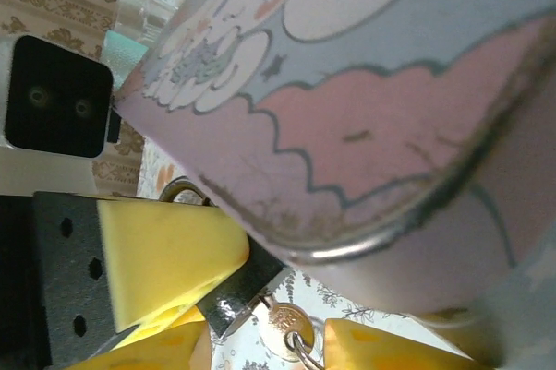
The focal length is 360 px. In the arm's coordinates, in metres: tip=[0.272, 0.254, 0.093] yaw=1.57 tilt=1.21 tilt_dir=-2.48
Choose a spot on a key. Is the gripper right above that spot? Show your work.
Key: at (280, 312)
Going straight down, the gripper lands at: (452, 337)
Error right in the image ≈ -0.005 m
Error up in the image ≈ 0.007 m
Image right, in the arm's axes = (cos(yaw), sin(yaw)) = (cos(1.57), sin(1.57)) = (0.001, 1.000)
Image up, in the arm's axes = (-sin(yaw), cos(yaw)) = (-1.000, 0.001)
Move = error right × image right + error up × image up = -0.005 × (0.001, 1.000) + 0.007 × (-1.000, 0.001) = (-0.007, -0.005) m
Target = tip + move = (0.272, 0.254) + (-0.007, -0.005) = (0.265, 0.249) m
Length of the move = √((-0.007)² + (-0.005)²) = 0.009 m
Lined up (within 0.02 m)? 0.009 < 0.02, so yes
